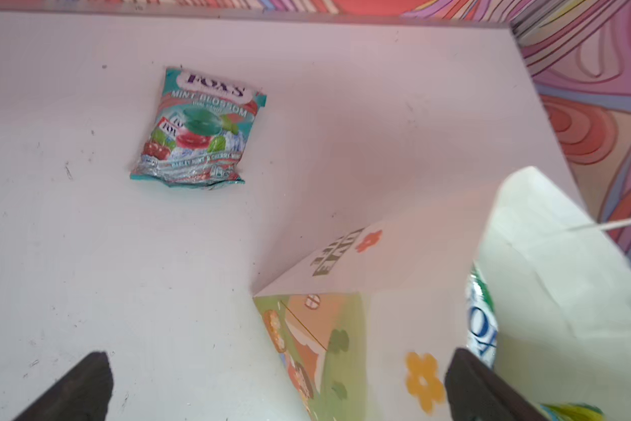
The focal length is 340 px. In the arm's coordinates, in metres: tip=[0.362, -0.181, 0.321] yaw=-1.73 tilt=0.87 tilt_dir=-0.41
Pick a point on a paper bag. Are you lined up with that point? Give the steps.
Paper bag: pixel (365, 311)
Where the gripper would land, going straight down: (192, 336)
Offset right in the image ~ 0.088 m
Offset up in the image ~ 0.018 m
Image right, in the arm's axes = (cos(yaw), sin(yaw)) = (cos(-1.73), sin(-1.73)) = (-0.159, -0.987)
Image up, in the arm's axes = (-sin(yaw), cos(yaw)) = (0.987, -0.159)
Move = offset right * image right + offset up * image up = 0.088 * (-0.159, -0.987) + 0.018 * (0.987, -0.159) = (0.004, -0.090) m
Goal = tip + move = (0.362, -0.181) + (0.004, -0.090) = (0.366, -0.271) m
Length of the move = sqrt(0.004**2 + (-0.090)**2) = 0.090 m
Lined up (within 0.02 m)? 0.090 >= 0.02, so no
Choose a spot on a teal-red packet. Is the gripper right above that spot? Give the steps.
Teal-red packet: pixel (194, 149)
Where the gripper would land, going straight down: (192, 336)
Offset right in the image ~ -0.014 m
Offset up in the image ~ 0.193 m
Image right, in the arm's axes = (cos(yaw), sin(yaw)) = (cos(-1.73), sin(-1.73)) = (-0.159, -0.987)
Image up, in the arm's axes = (-sin(yaw), cos(yaw)) = (0.987, -0.159)
Move = offset right * image right + offset up * image up = -0.014 * (-0.159, -0.987) + 0.193 * (0.987, -0.159) = (0.193, -0.017) m
Goal = tip + move = (0.362, -0.181) + (0.193, -0.017) = (0.555, -0.198) m
Length of the move = sqrt(0.193**2 + (-0.017)**2) = 0.194 m
Lined up (within 0.02 m)? 0.194 >= 0.02, so no
